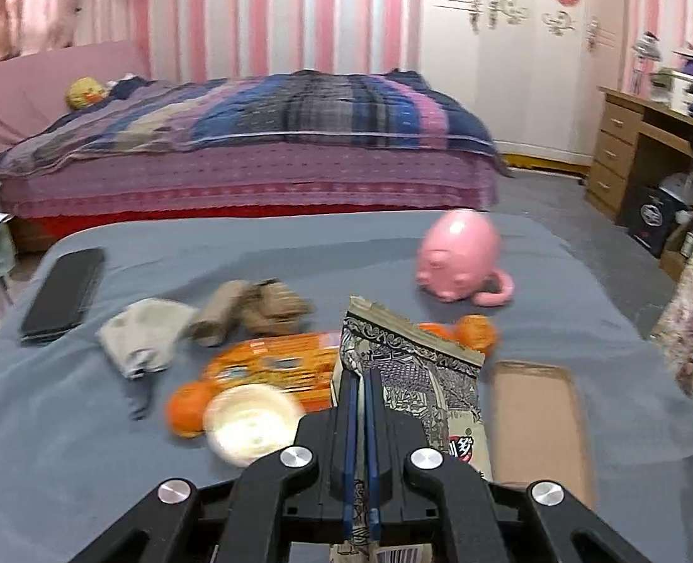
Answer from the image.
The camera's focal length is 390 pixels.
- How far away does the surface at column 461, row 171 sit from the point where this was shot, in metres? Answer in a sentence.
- Looking through the camera, the surface at column 461, row 171 is about 1.190 m away.
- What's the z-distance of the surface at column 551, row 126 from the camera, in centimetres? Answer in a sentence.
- Seen from the camera, the surface at column 551, row 126 lies at a depth of 236.7 cm.
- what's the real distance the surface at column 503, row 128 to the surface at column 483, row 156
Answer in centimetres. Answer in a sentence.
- The segment joining the surface at column 503, row 128 and the surface at column 483, row 156 has a length of 156.1 cm.
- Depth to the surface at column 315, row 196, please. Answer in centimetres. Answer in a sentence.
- In camera coordinates, the surface at column 315, row 196 has a depth of 126.2 cm.
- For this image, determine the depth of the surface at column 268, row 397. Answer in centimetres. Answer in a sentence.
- The depth of the surface at column 268, row 397 is 25.9 cm.
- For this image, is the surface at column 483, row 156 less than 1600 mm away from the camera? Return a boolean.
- true
